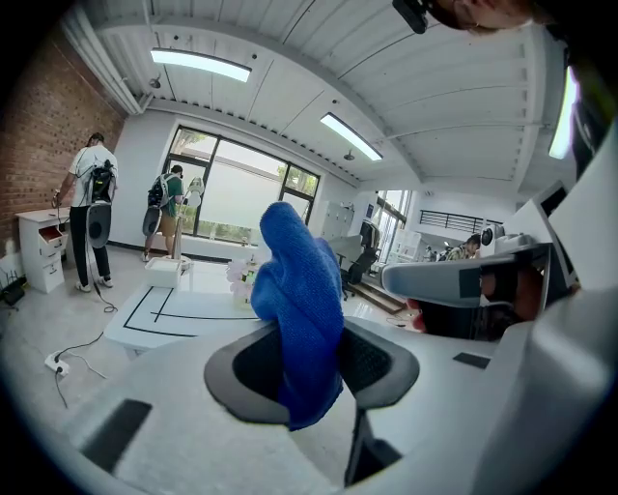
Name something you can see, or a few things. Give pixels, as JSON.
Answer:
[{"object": "blue cloth", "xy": [298, 302]}]

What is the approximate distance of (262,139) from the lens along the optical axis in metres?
2.61

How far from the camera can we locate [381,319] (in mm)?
2181

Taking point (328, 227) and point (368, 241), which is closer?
point (328, 227)

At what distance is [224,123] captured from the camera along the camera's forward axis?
2.06 metres

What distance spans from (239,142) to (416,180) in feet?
13.01

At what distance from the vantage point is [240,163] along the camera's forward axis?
2791 millimetres

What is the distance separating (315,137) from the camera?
2535 millimetres

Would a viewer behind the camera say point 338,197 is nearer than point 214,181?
No

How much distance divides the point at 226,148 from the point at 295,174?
5.717 ft

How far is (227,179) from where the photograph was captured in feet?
8.98

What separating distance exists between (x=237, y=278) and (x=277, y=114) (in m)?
2.87

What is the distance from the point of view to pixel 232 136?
2.41m

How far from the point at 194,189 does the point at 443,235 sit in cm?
988.7

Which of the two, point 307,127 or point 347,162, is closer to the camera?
point 307,127

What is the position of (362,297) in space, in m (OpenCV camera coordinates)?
(1.150, 1.113, 2.931)

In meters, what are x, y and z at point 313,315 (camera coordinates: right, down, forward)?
(0.003, 0.043, 0.084)

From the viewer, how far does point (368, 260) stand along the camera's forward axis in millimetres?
2966
